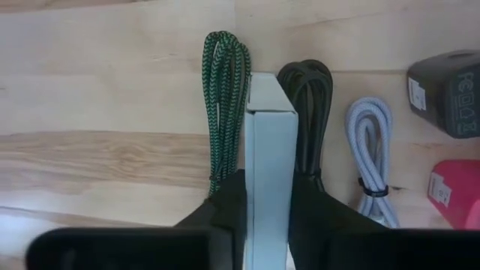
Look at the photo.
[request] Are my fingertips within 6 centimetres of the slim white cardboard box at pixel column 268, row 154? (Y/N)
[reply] Y
